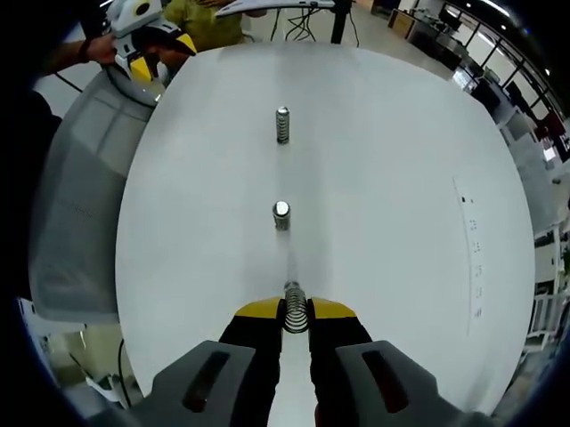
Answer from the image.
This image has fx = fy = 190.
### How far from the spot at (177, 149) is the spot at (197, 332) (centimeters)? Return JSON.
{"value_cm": 25.5}

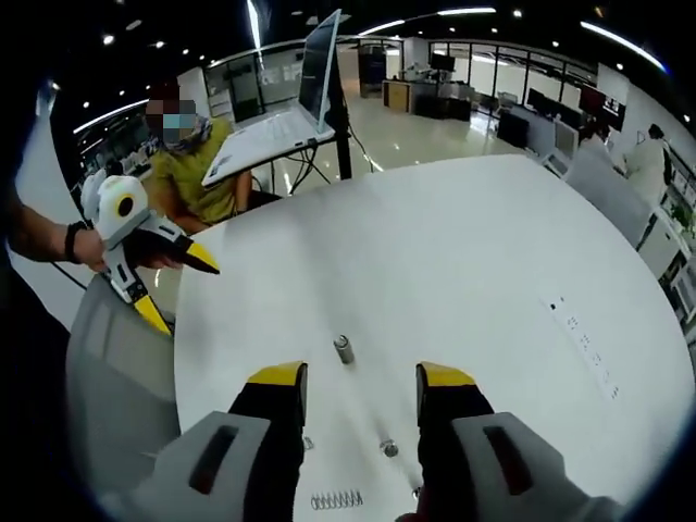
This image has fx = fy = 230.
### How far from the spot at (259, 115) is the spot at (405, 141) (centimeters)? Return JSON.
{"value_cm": 397.3}

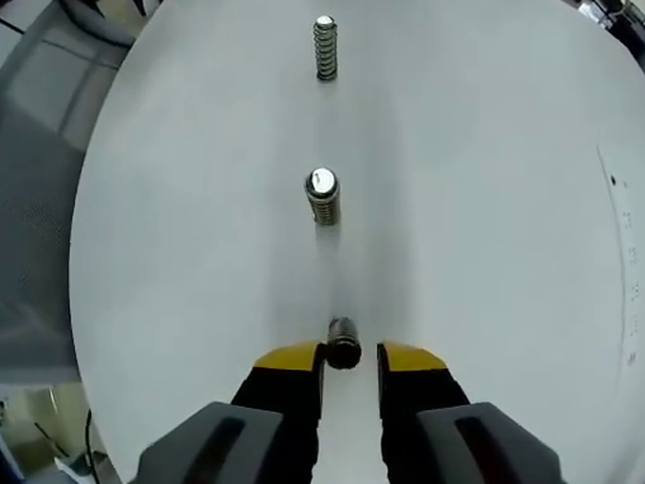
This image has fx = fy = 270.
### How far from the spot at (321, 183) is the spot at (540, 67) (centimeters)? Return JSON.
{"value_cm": 31.9}

